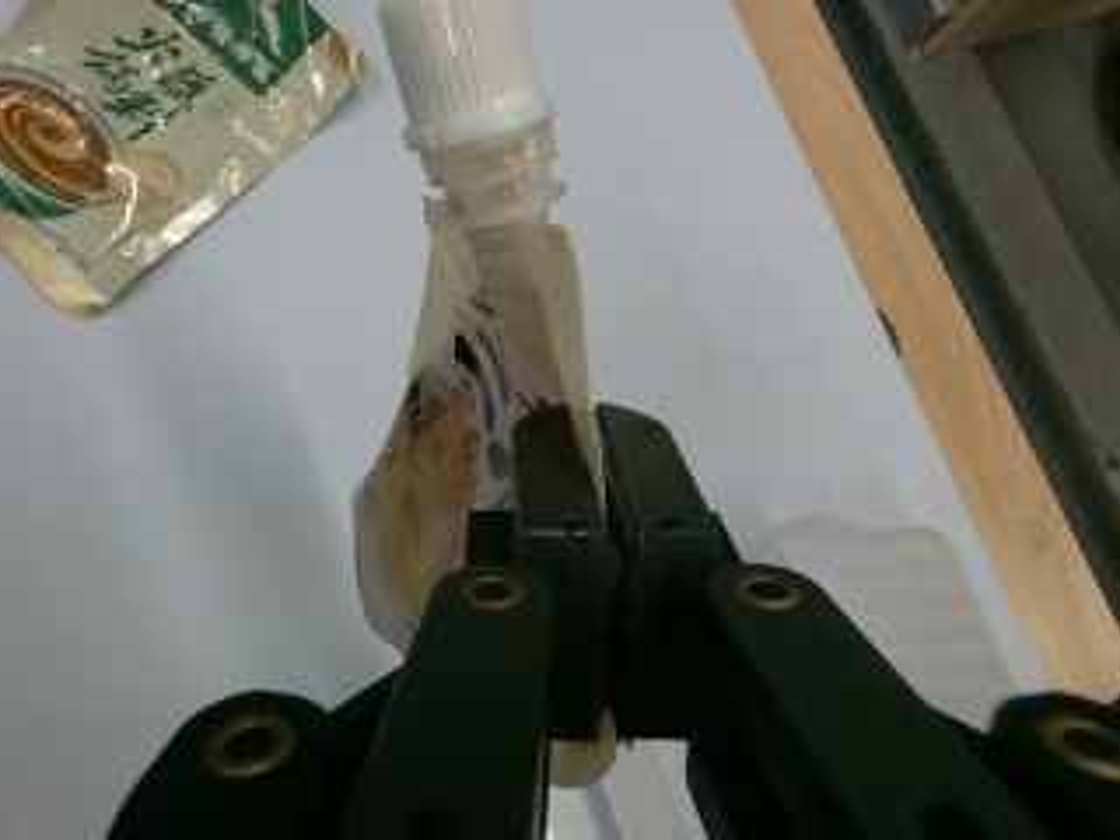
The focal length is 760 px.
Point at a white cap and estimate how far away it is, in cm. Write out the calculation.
Position in the image: (460, 43)
Edge pixels: (397, 79), (530, 49)
Apparent size = √((530 − 397)² + (79 − 49)²) = 136 px
True size ≈ 1.6 cm
Depth = focal length × true size ÷ apparent size = 760 × 1.6 ÷ 136 = 8.9 cm
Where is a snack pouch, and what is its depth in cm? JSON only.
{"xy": [89, 138], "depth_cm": 31.7}
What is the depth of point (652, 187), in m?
0.411
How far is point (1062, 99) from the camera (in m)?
1.487
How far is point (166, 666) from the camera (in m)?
0.291
